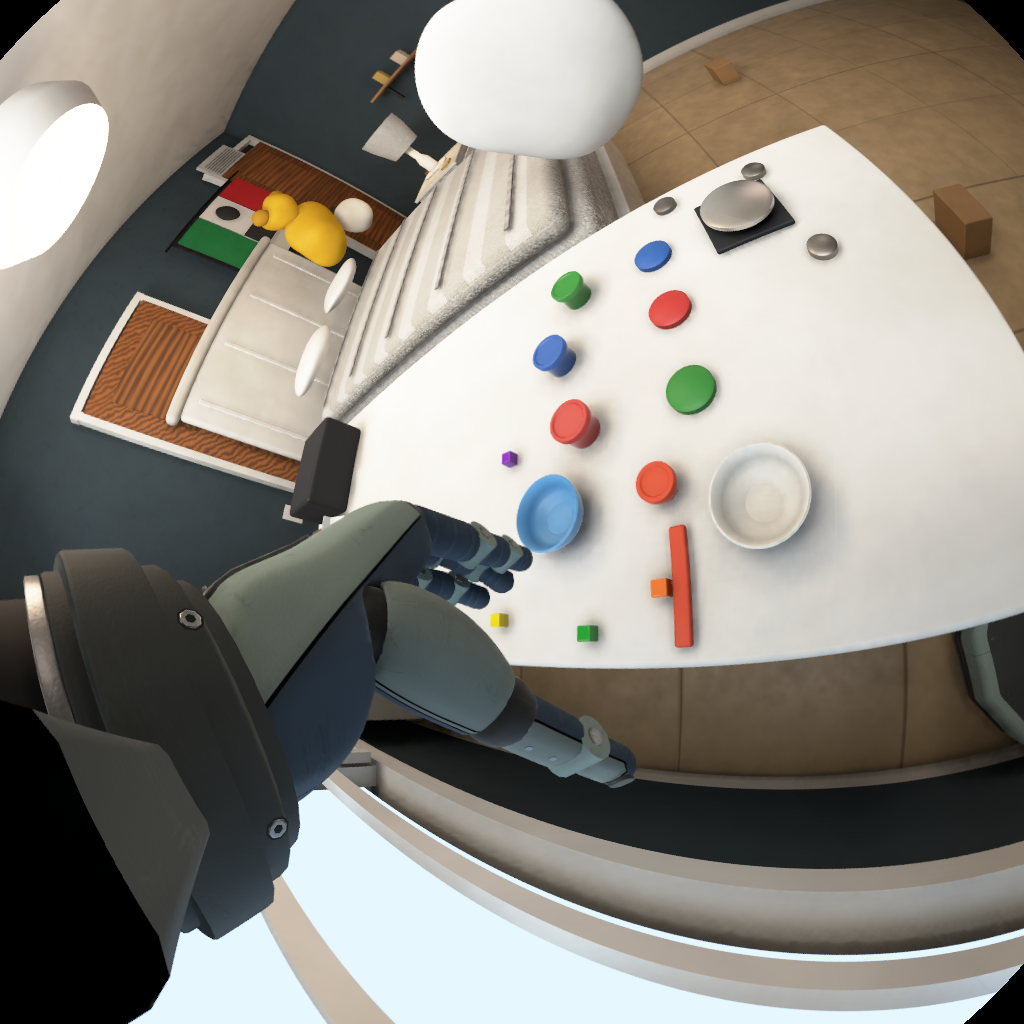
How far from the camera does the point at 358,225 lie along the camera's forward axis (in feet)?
7.767

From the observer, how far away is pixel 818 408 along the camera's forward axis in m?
0.306

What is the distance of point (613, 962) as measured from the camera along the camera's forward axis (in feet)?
0.595

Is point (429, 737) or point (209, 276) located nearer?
point (429, 737)

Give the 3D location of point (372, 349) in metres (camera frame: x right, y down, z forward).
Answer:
(-0.607, -0.707, 1.626)

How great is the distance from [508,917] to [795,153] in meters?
1.016

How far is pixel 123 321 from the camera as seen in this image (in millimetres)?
1540

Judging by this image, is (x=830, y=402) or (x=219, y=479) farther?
(x=219, y=479)

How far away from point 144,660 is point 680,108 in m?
3.140

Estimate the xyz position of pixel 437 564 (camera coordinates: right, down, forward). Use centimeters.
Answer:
(-3.1, 2.2, 16.9)

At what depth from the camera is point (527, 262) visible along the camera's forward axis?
1.118 m

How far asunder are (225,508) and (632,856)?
100.74 inches

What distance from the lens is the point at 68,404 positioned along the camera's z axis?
1330mm

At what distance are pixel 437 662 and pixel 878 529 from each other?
36.4 centimetres

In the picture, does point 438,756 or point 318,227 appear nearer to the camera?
point 438,756

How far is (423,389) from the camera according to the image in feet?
2.951

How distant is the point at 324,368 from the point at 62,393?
184.5cm

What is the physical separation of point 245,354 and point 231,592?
2798 mm

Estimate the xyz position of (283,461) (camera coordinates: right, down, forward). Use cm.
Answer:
(-143.1, -31.6, 229.4)

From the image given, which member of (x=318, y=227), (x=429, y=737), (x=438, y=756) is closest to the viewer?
(x=438, y=756)

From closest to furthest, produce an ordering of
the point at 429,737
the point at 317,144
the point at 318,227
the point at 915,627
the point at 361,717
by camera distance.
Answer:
the point at 361,717, the point at 915,627, the point at 429,737, the point at 318,227, the point at 317,144

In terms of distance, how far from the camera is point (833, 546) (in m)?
0.276

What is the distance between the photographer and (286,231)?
198.2 cm
